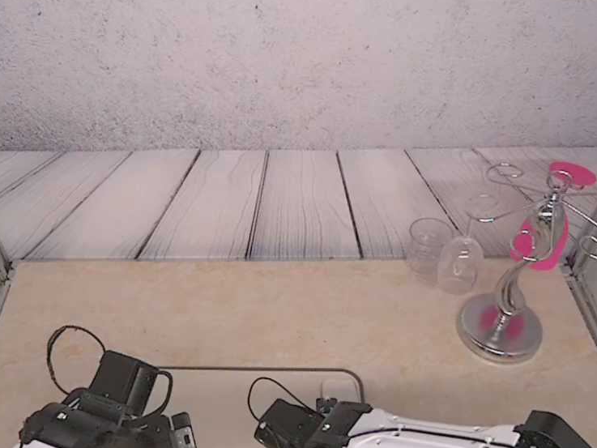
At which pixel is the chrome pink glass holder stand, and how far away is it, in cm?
(491, 328), 111.8 cm
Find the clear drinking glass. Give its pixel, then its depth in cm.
(424, 235), 121.9 cm
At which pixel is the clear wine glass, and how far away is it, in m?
(459, 261), 1.037 m
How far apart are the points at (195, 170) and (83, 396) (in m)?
0.587
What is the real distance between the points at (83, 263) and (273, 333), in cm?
43.0
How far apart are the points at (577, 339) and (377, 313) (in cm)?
36.1
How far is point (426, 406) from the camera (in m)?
1.022
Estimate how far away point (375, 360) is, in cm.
108.4
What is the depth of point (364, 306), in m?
1.169
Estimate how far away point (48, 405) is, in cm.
59.6
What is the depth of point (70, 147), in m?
1.078
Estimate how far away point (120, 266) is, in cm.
124.8
